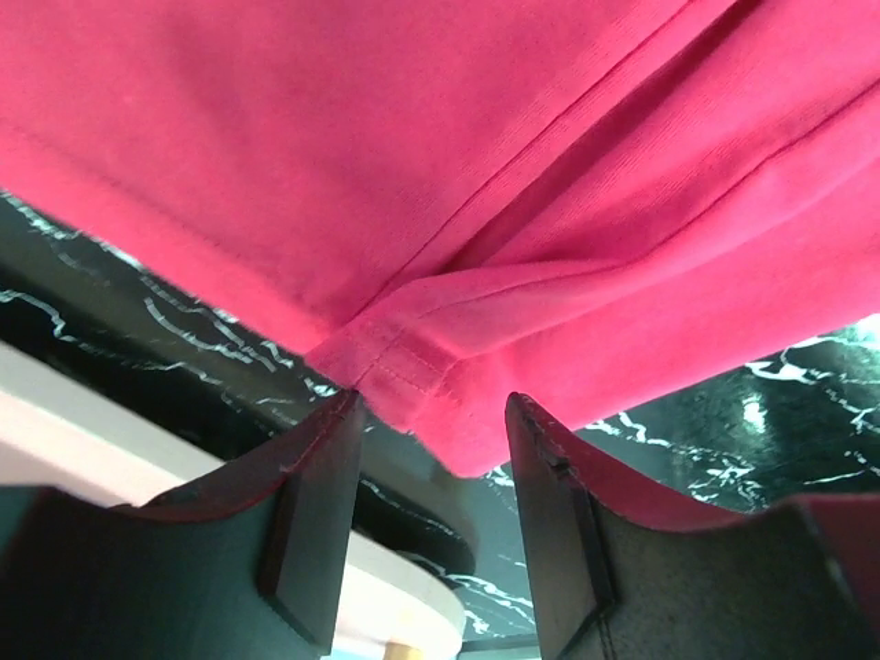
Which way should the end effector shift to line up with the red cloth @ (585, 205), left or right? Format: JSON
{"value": "right"}
